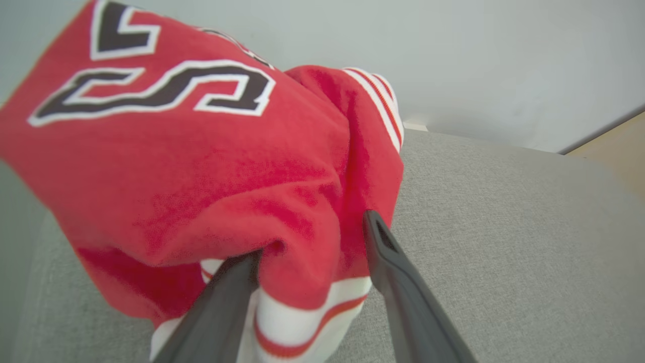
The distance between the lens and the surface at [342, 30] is 0.348 metres.
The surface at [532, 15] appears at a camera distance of 0.344 metres.
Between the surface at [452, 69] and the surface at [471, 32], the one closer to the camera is the surface at [471, 32].
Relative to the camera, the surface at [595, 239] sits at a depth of 0.275 metres.
